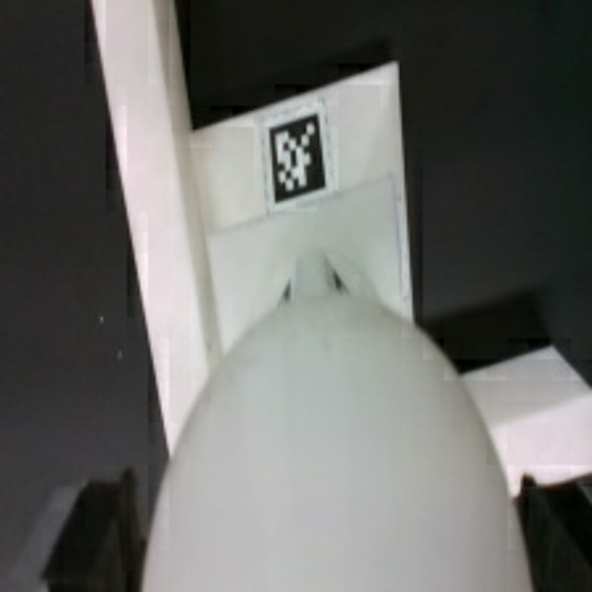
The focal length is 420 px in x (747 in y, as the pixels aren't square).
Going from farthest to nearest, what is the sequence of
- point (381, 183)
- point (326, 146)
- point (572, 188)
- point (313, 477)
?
point (572, 188) → point (326, 146) → point (381, 183) → point (313, 477)

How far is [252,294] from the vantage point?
12.7cm

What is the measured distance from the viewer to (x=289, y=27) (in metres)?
0.175

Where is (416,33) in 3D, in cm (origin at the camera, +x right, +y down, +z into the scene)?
(4.9, -6.1, 17.6)

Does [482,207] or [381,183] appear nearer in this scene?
[381,183]

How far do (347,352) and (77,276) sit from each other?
166 mm

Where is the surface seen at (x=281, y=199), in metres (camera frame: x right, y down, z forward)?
(-0.007, -0.020, 0.162)

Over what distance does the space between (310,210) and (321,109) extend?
0.175 feet

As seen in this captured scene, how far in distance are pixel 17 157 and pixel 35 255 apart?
0.025 meters

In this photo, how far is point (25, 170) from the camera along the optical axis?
18.2cm

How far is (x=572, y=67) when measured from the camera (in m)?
0.179

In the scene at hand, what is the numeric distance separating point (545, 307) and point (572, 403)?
0.031 meters

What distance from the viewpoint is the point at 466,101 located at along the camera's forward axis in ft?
0.593

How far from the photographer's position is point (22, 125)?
0.588ft

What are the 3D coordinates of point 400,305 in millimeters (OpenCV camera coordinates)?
(31, 2, 129)

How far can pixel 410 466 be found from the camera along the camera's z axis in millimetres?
59

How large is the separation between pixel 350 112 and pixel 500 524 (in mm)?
122

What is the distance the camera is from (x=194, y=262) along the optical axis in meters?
0.161

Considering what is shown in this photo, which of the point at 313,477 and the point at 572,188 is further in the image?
the point at 572,188

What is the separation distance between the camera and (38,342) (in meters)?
0.195

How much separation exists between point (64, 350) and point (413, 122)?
0.170 meters

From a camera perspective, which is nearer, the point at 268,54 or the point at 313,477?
the point at 313,477

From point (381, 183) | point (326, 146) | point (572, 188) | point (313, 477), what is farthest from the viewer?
point (572, 188)
